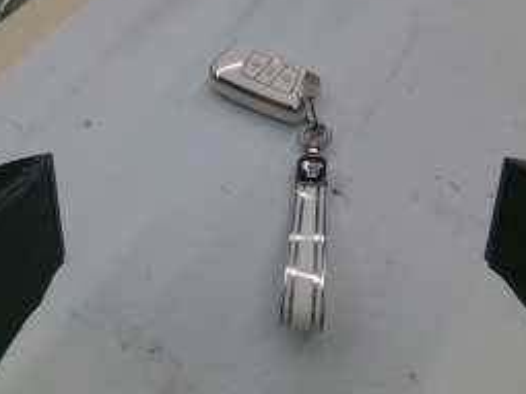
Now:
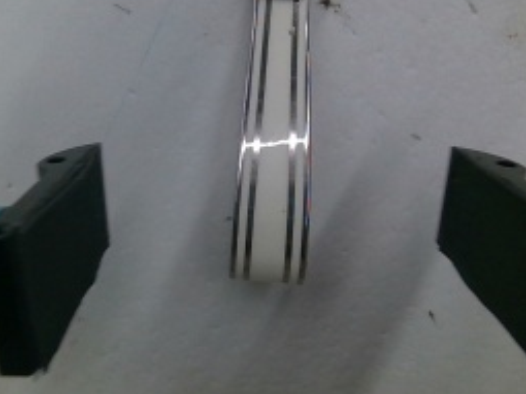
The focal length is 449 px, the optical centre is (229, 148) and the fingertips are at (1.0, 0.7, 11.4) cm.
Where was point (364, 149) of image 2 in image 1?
[359, 269]
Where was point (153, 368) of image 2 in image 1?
out of view
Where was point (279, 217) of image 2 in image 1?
[309, 277]
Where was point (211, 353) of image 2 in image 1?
out of view
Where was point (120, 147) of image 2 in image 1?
[217, 259]
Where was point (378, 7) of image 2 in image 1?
[364, 195]
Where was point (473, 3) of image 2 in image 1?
[416, 195]
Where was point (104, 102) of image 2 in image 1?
[210, 234]
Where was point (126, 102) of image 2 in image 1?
[223, 235]
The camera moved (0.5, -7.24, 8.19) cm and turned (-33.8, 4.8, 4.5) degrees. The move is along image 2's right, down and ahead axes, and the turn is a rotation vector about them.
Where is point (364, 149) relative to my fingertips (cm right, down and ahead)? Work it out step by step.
In image 1: (359, 269)
Lens distortion: small
Corrected for the turn = (359, 269) rotated by (33.8, -4.8, -4.5) degrees = (319, -13)
Disparity in y = -13 − 149 = -162 px
Pixels from centre = -13 − 148 = -161 px
Depth = (focal length × move down − pixels from centre × move ahead) / disparity = (449 × (-7.24) − (-161) × 8.19) / (-162) = (-3250.76 − (-1318.59)) / (-162) = -1932.17 / (-162) = 11.9 cm
Right of the camera = (x − centre x) × depth / focal length = (364 − 229) × 11.9 / 449 = 3.6 cm
Down from the camera = (y − centre y) × depth / focal length = (149 − 148) × 11.9 / 449 = 0.0 cm
From the fingertips = (right, down, depth) − fingertips = (3.6, 0.0, 11.9) − (1.0, 0.7, 11.4) = (2.6, -0.7, 0.5) cm
If I closed now, would that point be between the fingertips? maybe
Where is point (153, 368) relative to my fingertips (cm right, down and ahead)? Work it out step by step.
In image 1: out of view, so can't triangulate
Depth by eye ≈ 12.0 cm
Right of the camera = (x − centre x) × depth / focal length = (153 − 229) × 12.0 / 449 = -2.0 cm
Down from the camera = (y − centre y) × depth / focal length = (368 − 148) × 12.0 / 449 = 5.9 cm
From the fingertips = (right, down, depth) − fingertips = (-2.0, 5.9, 12.0) − (1.0, 0.7, 11.4) = (-3.0, 5.2, 0.6) cm
If I closed now, would that point be between the fingertips? no
